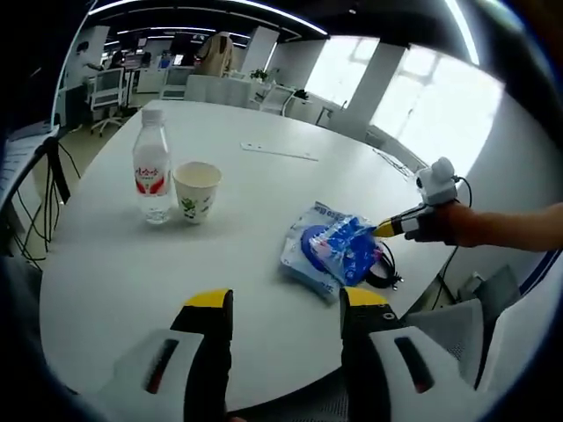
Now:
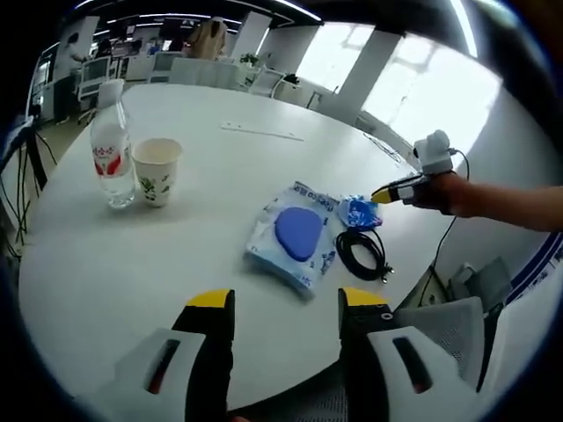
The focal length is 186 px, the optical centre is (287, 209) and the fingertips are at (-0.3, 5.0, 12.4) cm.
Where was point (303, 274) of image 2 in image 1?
[327, 283]
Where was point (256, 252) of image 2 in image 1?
[288, 264]
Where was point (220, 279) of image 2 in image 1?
[253, 287]
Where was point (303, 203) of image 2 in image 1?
[323, 221]
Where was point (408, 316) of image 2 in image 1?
[414, 320]
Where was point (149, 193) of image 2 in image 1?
[188, 212]
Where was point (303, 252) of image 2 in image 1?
[325, 264]
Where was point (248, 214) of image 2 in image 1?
[278, 231]
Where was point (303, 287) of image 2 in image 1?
[327, 293]
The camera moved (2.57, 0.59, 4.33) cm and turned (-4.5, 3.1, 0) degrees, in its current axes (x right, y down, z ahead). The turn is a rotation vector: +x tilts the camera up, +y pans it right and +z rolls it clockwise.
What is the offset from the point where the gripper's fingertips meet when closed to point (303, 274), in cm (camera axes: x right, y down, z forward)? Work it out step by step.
In image 1: (327, 283)
Lens distortion: too large to triangulate
Estimated depth: about 23.1 cm
Right of the camera: about 2.1 cm
Down from the camera: about 8.5 cm
Offset = (right, down, depth) - fingertips = (2.1, 8.5, 23.1) - (-0.3, 5.0, 12.4) = (2.4, 3.5, 10.7) cm
Between the fingers? no
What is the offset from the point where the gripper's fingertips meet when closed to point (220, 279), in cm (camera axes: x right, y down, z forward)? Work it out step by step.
In image 1: (253, 287)
Lens distortion: too large to triangulate
Estimated depth: about 19.7 cm
Right of the camera: about -7.9 cm
Down from the camera: about 8.1 cm
Offset = (right, down, depth) - fingertips = (-7.9, 8.1, 19.7) - (-0.3, 5.0, 12.4) = (-7.6, 3.1, 7.3) cm
Between the fingers? no
